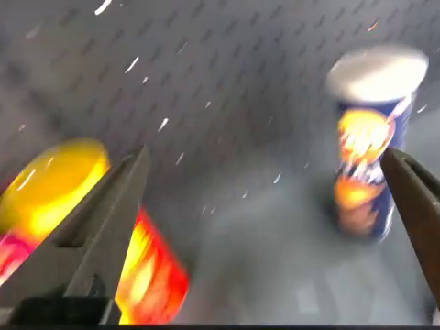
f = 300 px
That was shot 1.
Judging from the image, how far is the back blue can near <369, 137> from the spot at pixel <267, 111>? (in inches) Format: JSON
{"result_in": 6.1}
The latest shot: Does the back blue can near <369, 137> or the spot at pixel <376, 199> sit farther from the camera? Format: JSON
{"result": "spot at pixel <376, 199>"}
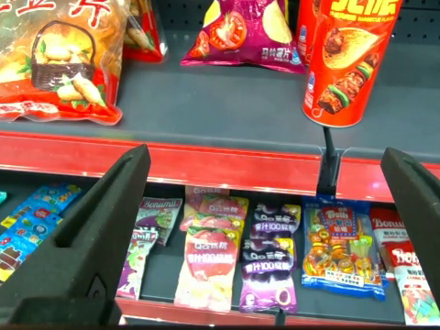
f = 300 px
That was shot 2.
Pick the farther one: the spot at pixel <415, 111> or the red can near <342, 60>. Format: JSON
{"result": "spot at pixel <415, 111>"}
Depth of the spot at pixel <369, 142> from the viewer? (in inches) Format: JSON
{"result_in": 11.3}
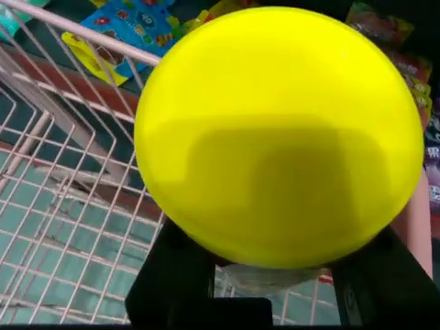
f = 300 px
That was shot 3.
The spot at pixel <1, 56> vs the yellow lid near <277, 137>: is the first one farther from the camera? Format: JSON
{"result": true}
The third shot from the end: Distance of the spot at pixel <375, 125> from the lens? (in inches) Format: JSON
{"result_in": 9.7}
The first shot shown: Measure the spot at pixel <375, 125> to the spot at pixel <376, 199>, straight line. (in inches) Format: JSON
{"result_in": 3.6}
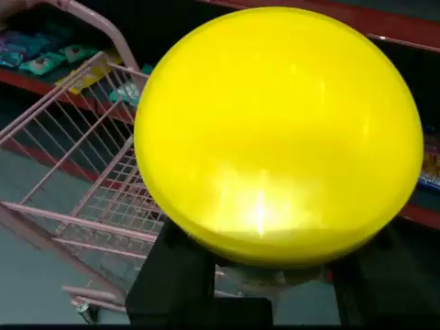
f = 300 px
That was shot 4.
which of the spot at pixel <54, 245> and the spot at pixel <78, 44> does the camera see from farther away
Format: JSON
{"result": "spot at pixel <78, 44>"}
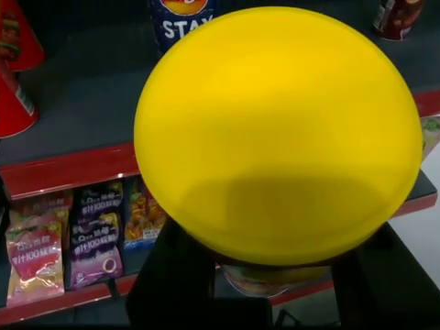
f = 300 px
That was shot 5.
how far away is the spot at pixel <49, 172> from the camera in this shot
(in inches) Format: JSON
{"result_in": 14.6}
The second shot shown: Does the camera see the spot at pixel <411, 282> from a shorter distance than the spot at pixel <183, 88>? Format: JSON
{"result": false}
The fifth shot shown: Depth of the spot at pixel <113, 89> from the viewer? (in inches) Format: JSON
{"result_in": 17.7}
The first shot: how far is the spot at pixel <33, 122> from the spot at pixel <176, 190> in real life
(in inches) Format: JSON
{"result_in": 6.9}
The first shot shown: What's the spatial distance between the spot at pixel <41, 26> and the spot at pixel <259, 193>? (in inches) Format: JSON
{"result_in": 12.6}
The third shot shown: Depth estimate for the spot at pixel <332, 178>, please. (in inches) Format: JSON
{"result_in": 2.7}
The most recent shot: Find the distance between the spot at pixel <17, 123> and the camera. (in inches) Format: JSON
{"result_in": 15.3}
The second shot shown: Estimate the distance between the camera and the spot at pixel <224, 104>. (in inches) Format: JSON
{"result_in": 13.8}
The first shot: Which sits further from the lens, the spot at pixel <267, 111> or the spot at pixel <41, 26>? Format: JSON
{"result": "spot at pixel <267, 111>"}
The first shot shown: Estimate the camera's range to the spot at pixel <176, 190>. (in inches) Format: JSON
{"result_in": 16.0}
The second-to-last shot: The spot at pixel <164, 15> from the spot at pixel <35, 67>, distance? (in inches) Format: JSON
{"result_in": 18.3}
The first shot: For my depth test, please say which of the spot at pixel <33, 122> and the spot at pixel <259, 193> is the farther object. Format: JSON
{"result": "spot at pixel <259, 193>"}
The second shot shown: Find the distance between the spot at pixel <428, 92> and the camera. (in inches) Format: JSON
{"result_in": 14.2}
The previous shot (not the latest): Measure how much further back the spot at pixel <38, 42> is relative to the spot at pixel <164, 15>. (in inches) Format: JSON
{"result_in": 6.4}
